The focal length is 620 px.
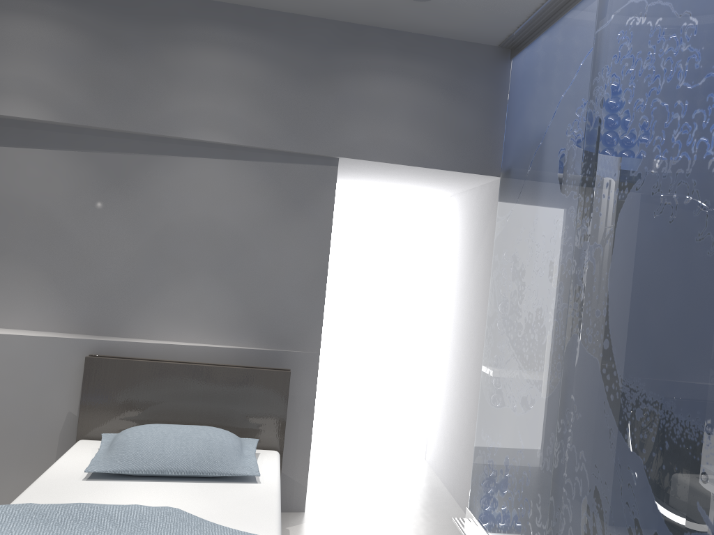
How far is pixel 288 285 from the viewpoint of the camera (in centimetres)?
344

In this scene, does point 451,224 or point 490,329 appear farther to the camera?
point 451,224

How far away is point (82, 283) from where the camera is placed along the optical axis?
3.30 meters

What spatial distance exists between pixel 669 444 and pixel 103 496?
202 cm

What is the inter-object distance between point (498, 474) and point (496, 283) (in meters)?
1.02

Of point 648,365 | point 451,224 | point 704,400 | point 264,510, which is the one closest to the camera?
point 704,400

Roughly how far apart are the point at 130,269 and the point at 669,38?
8.88 ft

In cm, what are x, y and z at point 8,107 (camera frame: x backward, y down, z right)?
(-316, -82, -178)

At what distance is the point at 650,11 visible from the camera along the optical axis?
2159mm

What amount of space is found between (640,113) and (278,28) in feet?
6.61

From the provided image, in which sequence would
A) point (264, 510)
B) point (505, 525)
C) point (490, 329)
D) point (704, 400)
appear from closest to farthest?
1. point (704, 400)
2. point (264, 510)
3. point (505, 525)
4. point (490, 329)

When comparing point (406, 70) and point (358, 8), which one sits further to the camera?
point (406, 70)

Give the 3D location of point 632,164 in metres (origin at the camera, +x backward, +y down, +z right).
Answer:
(-2.17, -0.36, 0.97)

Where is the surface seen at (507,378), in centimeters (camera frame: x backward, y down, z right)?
(-318, 57, 77)

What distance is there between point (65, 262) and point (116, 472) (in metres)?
1.27

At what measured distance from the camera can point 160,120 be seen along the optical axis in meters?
3.28

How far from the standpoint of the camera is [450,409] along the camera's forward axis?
417cm

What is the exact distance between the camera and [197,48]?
3304 millimetres

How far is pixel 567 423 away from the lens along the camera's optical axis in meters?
2.46

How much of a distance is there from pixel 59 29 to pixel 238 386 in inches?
81.3

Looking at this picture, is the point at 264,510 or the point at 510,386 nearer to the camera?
the point at 264,510

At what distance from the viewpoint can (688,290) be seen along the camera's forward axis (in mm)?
1820

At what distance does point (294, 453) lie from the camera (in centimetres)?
345
